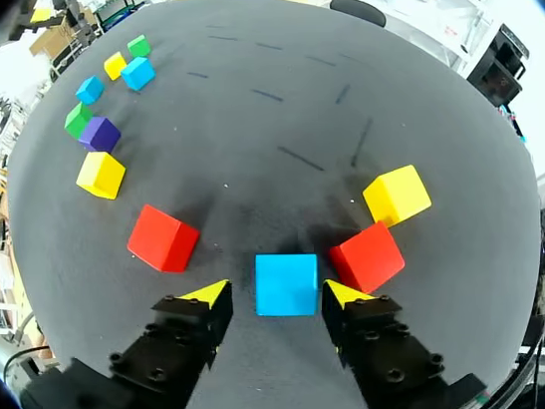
Is the blue cube at (285, 276) too wide to fit between gripper fingers that open to 5 cm?
No

Which way must the red cube at (161, 239) move to reach the blue cube at (285, 276), left or right?
Right

Would a person carrying the yellow cube at (396, 195) over to the blue cube at (285, 276) have to move it toward the right or the left side of the photo?
Left

For the yellow cube at (396, 195) to reach the blue cube at (285, 276), which vertical direction in the image does it need to move?
Down

